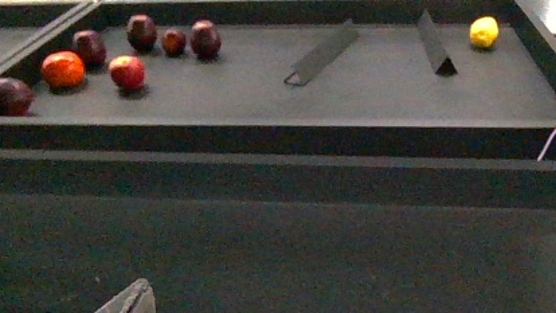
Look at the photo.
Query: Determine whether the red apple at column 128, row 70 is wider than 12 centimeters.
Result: no
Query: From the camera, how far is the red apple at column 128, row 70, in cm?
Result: ~111.5 centimeters
